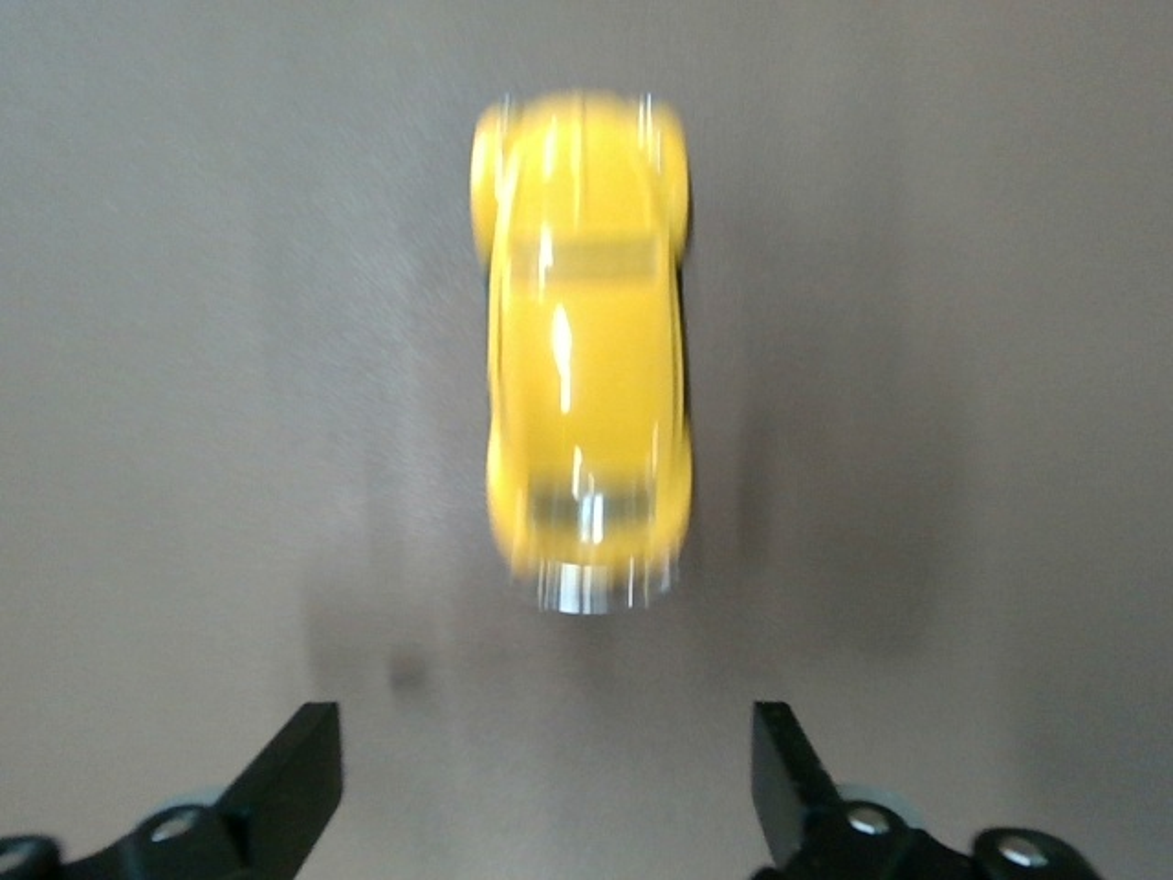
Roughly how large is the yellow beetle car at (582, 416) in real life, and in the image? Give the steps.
Actual size ≈ 12.1 cm
Endpoints: (578, 94), (585, 611)
Size in pixels = sqrt((585 - 578)^2 + (611 - 94)^2) = 517 px
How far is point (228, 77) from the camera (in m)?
0.160
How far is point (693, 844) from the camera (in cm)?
18.0
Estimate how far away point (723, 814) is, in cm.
18.0
